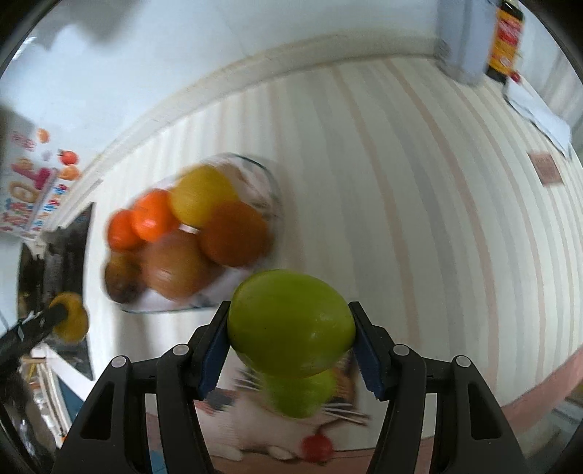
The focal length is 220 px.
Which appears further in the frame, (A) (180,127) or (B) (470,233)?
(A) (180,127)

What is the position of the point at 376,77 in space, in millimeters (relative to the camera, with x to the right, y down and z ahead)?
(113, -222, 216)

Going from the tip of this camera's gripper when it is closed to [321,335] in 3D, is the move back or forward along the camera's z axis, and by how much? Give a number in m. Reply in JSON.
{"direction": "back", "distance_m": 0.050}

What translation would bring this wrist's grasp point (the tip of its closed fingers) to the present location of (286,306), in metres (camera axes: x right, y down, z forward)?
(-0.002, -0.014, -0.046)

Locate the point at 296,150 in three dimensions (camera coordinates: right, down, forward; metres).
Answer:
(0.006, -0.101, 0.221)

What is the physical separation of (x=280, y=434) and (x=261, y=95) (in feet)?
1.324

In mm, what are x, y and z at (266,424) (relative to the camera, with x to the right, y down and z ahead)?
(-22, 169, 166)

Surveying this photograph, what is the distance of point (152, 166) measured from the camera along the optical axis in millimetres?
299

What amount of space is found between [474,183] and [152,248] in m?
0.302

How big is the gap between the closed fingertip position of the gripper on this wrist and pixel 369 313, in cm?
7.5

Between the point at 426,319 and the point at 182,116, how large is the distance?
42.5cm

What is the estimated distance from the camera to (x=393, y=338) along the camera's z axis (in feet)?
0.513

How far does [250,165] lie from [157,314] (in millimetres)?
203

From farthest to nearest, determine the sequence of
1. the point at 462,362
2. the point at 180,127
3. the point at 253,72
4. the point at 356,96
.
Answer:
the point at 180,127 > the point at 253,72 > the point at 356,96 > the point at 462,362

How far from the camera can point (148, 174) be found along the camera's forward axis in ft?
0.975

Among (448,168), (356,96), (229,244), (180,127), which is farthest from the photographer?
(180,127)

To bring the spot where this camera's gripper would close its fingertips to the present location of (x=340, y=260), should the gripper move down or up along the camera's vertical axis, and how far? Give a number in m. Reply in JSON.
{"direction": "up", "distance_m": 0.025}

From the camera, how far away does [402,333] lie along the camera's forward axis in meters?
0.155

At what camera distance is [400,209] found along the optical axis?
17.7 centimetres

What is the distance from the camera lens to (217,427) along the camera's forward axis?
0.177 m

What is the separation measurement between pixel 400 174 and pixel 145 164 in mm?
377

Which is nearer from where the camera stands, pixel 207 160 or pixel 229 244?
pixel 229 244

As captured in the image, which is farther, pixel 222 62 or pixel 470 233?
pixel 222 62

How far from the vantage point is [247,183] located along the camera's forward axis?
20.8 centimetres

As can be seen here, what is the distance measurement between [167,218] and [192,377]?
0.582ft

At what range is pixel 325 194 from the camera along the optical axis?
200 mm

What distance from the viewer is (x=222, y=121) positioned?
0.270 meters
